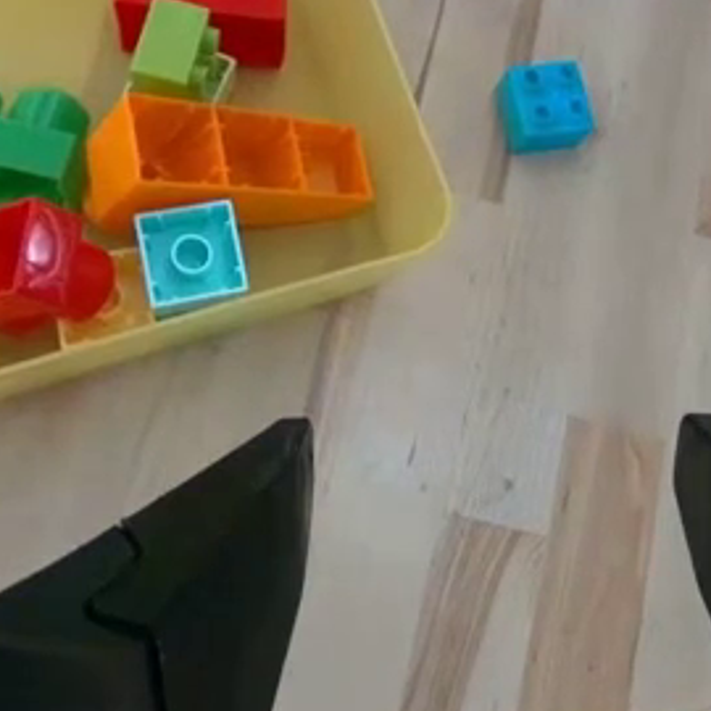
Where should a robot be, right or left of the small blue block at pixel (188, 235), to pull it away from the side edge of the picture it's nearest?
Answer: Right
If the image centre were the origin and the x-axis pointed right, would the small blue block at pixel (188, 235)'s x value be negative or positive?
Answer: Negative
